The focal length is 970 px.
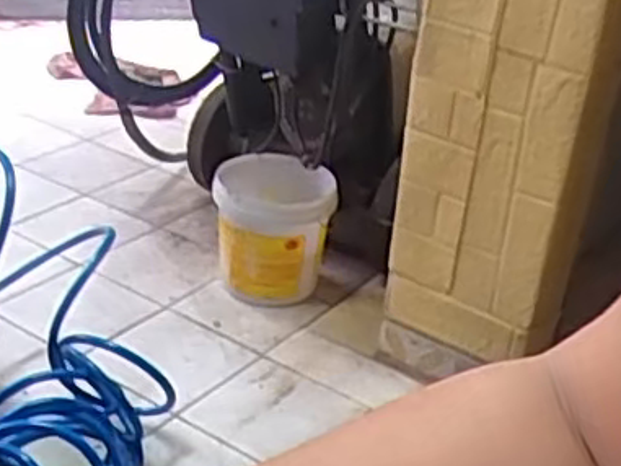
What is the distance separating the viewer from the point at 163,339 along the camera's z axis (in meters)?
1.541

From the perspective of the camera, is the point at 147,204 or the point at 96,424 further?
the point at 147,204

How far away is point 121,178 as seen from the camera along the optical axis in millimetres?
2129

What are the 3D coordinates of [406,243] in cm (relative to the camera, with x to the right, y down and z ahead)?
(14.4, 1.6, 144.8)

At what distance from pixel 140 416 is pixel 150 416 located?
1.4 cm

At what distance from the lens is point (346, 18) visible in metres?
1.579

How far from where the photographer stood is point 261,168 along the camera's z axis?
173.7 centimetres

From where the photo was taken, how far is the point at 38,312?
156.3 centimetres

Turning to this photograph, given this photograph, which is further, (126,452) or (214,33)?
(214,33)

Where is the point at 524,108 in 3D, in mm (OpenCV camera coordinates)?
(283, -165, 1287)

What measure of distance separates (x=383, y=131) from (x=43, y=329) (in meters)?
0.671

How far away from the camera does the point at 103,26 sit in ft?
5.561

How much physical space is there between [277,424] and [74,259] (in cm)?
52.4

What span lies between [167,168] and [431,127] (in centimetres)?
88.3

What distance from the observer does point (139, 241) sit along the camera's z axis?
1.851 m

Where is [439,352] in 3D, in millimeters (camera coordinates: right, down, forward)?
(198, 184, 1482)

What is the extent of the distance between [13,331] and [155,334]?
22.1cm

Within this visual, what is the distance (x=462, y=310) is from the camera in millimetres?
1436

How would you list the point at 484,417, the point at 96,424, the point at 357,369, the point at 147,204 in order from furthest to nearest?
the point at 147,204
the point at 357,369
the point at 96,424
the point at 484,417

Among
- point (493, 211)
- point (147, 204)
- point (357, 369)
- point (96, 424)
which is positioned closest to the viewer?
point (96, 424)

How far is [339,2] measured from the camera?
60.70 inches

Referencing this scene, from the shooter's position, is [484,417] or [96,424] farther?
[96,424]

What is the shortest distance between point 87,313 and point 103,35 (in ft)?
1.620
